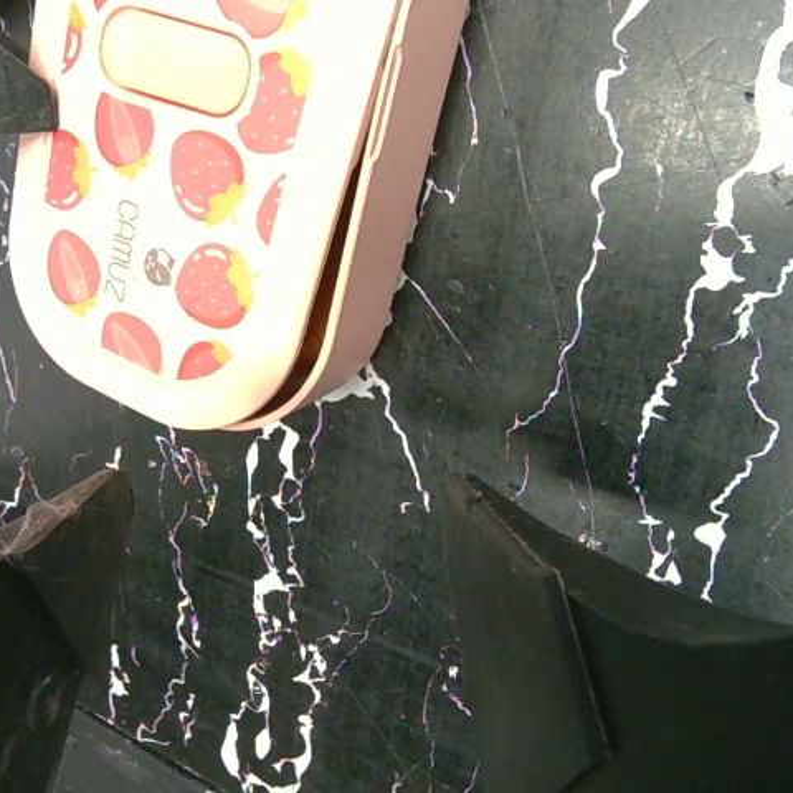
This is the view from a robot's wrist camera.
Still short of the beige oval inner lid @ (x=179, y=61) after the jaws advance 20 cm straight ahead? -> Nope
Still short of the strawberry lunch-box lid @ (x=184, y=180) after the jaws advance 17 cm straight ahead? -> Nope
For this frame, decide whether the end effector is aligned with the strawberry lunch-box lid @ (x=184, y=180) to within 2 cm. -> Nope
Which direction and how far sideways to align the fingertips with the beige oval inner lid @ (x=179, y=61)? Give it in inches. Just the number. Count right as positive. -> -1.0
